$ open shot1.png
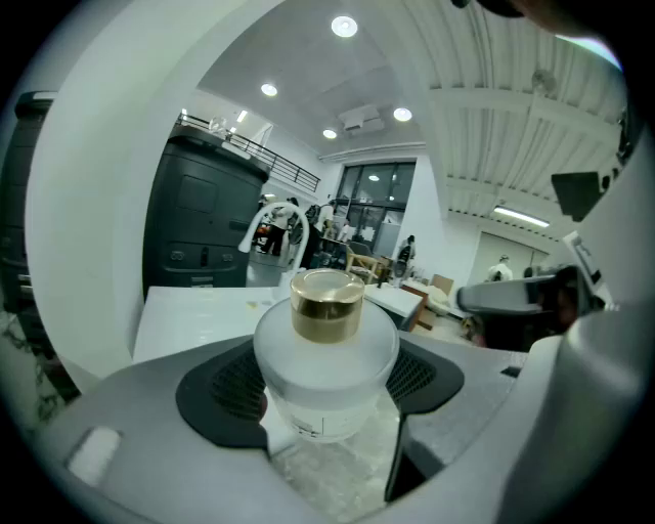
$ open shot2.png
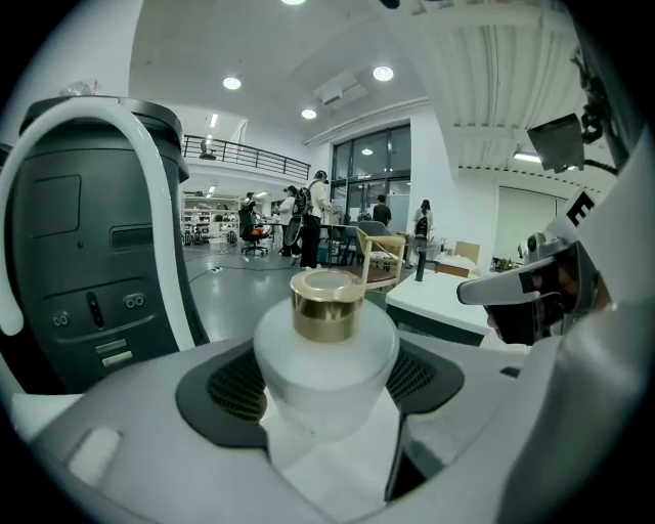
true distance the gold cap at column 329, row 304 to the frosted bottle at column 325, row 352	3 centimetres
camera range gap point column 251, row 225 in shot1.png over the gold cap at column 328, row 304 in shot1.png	33 centimetres
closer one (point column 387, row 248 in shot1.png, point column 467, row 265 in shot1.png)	point column 467, row 265 in shot1.png
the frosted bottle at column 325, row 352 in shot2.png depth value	7 centimetres
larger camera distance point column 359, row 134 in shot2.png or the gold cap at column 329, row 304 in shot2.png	point column 359, row 134 in shot2.png
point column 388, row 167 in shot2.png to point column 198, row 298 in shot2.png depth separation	293 centimetres
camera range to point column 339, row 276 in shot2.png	8 centimetres
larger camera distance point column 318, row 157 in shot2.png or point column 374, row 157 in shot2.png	point column 318, row 157 in shot2.png
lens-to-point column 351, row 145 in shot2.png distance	483 centimetres
